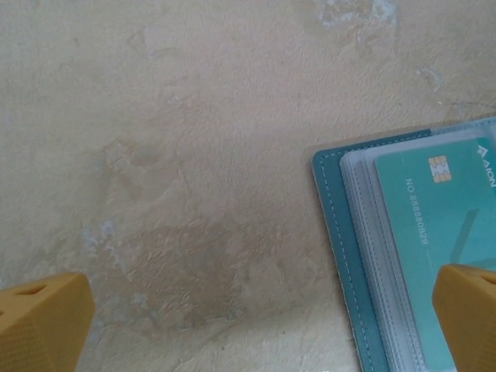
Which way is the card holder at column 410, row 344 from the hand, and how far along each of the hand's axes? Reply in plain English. Approximately 60 mm to the right, 53 mm down and 20 mm forward.
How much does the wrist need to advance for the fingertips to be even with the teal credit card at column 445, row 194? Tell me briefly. Still 54 mm.
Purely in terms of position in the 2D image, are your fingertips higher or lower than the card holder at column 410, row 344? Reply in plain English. The fingertips are higher in the 2D image.
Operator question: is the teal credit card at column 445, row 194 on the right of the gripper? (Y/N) Y
